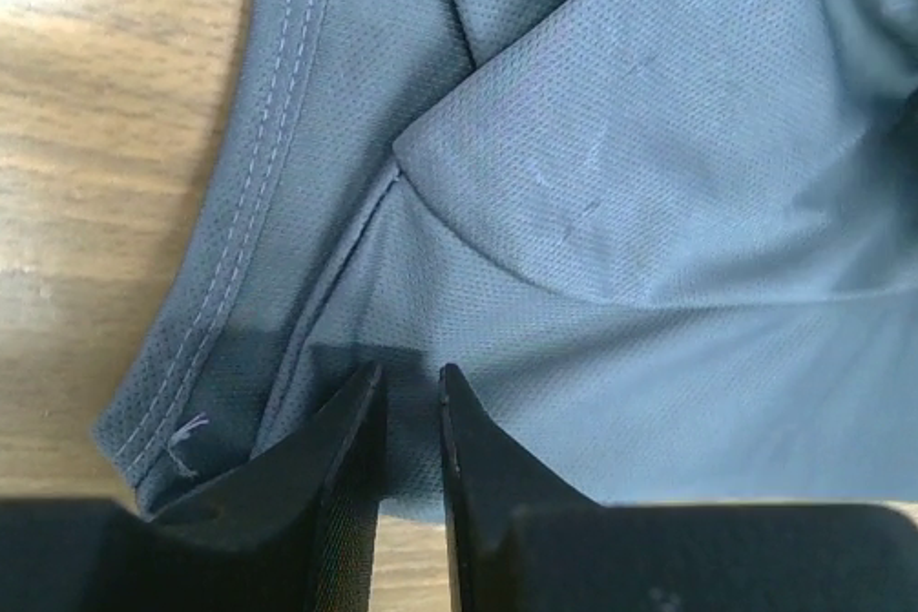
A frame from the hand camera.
does the gripper need to shift left to line up with the grey cloth at x=572, y=94
Answer yes or no.
Answer:
No.
Along the gripper's forward direction, how far do the fingertips have left to the grey cloth at x=572, y=94, in inches?
Answer:
Around 1.4 inches.
